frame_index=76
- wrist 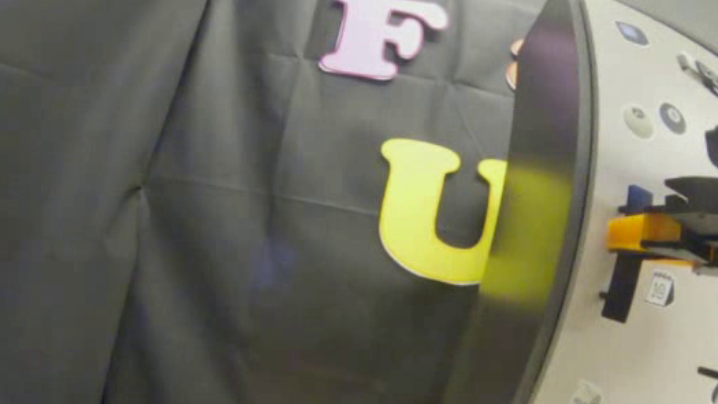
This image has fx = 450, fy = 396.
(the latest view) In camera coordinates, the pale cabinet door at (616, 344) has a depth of 41.1 centimeters.
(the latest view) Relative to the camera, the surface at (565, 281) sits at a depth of 43.2 centimeters.
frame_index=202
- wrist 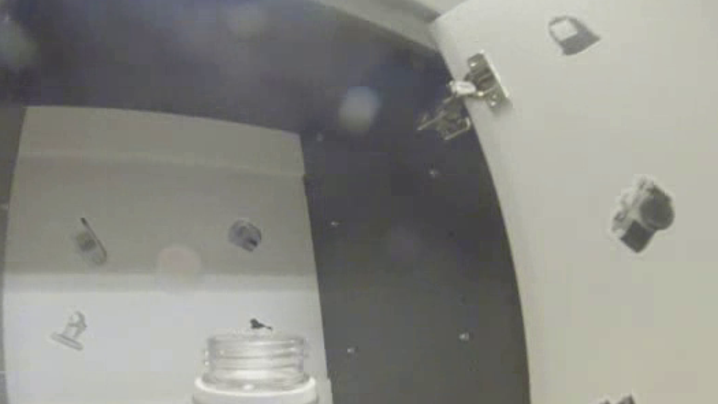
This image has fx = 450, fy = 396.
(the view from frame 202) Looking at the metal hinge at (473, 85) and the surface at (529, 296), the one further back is the metal hinge at (473, 85).
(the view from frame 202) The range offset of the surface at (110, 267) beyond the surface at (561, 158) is 9.5 centimeters.
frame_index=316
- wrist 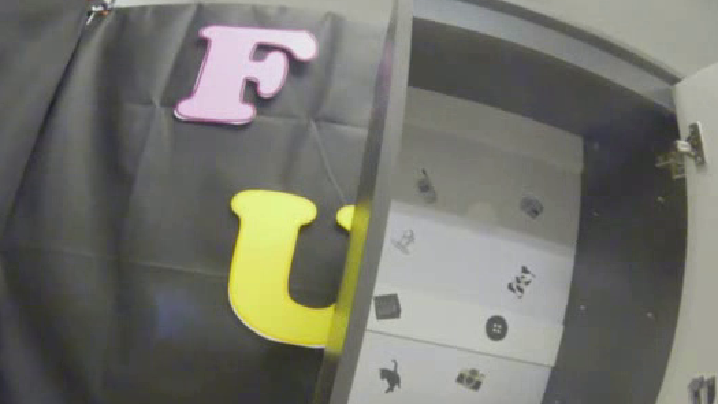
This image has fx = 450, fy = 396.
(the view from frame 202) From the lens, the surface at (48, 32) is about 28.3 centimeters away.
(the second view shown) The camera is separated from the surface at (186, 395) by 37.6 centimeters.
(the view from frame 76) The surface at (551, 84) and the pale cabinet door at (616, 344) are 39.7 centimeters apart.
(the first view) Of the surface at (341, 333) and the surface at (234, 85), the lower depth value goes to the surface at (341, 333).
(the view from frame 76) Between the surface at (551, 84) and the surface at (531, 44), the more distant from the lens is the surface at (531, 44).
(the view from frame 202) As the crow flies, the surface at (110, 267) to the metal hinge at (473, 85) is 41.1 centimeters.
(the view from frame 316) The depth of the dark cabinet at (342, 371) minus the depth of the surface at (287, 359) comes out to -42.7 centimeters.
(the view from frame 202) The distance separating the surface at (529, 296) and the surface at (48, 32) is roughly 45.5 centimeters.
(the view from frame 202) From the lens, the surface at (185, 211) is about 48.3 centimeters away.
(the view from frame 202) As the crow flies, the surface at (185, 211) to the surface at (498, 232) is 34.3 centimeters.
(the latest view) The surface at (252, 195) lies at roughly 86.3 centimeters from the camera.
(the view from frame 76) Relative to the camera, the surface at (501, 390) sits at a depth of 46.4 centimeters.
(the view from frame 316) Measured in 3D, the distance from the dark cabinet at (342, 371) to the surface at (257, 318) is 48.6 centimeters.
